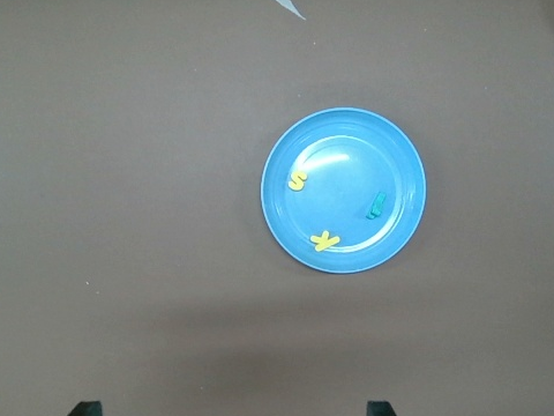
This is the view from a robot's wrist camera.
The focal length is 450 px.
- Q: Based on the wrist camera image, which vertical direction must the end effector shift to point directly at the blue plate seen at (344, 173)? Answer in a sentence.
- In the camera picture, the jaws need to travel toward the blue plate seen at (344, 173) by going up.
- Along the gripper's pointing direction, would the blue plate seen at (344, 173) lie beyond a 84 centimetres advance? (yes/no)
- no
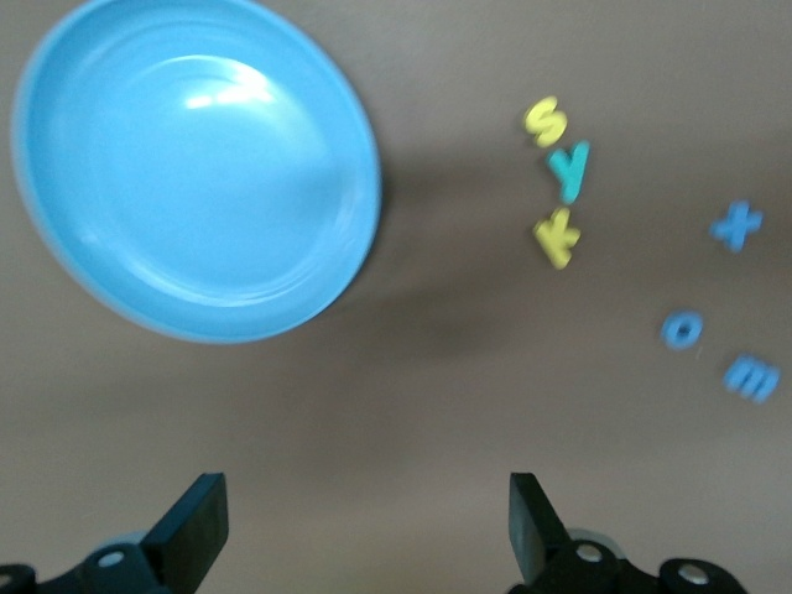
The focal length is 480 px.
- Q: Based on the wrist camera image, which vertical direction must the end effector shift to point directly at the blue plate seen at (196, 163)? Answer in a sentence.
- In the camera picture, the jaws need to travel toward the blue plate seen at (196, 163) by going up.
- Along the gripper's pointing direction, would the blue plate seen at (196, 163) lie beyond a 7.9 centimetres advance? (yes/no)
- yes
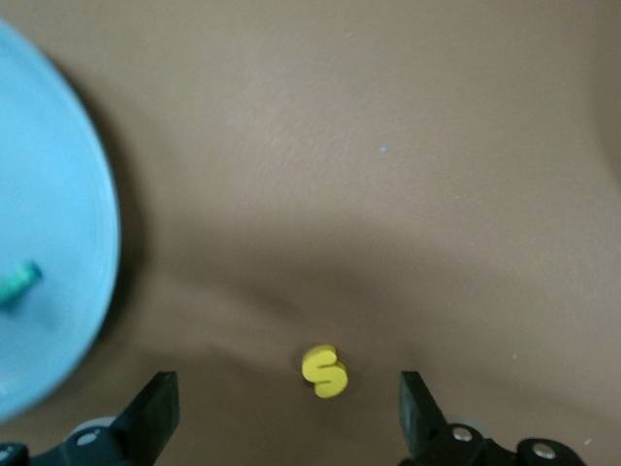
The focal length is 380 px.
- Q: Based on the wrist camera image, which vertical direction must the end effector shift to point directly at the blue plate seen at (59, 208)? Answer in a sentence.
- In the camera picture, the jaws need to travel toward the blue plate seen at (59, 208) by going up.
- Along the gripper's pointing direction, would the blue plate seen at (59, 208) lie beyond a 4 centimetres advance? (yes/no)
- no
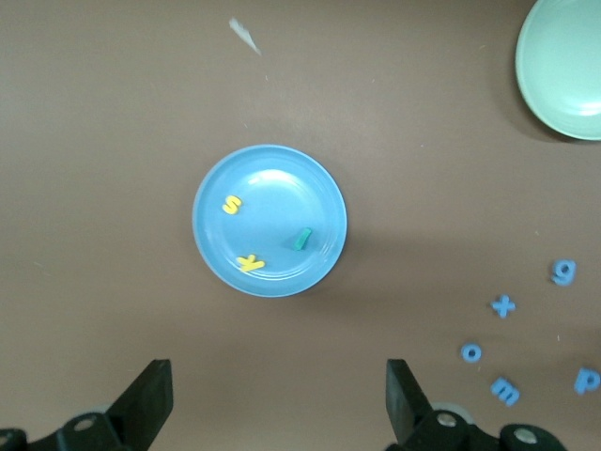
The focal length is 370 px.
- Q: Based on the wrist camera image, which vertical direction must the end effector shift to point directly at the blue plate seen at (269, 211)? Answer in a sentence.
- In the camera picture, the jaws need to travel toward the blue plate seen at (269, 211) by going up.
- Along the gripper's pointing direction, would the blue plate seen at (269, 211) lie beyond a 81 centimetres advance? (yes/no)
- no
